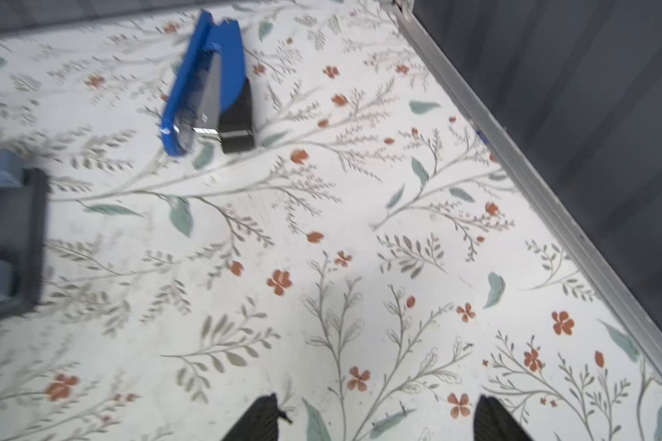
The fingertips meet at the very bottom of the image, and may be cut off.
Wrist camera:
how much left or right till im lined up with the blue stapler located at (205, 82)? 0.147 metres to the left
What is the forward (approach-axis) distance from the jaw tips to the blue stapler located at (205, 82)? about 0.235 metres
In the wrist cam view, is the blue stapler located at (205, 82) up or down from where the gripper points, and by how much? 0.063 metres up
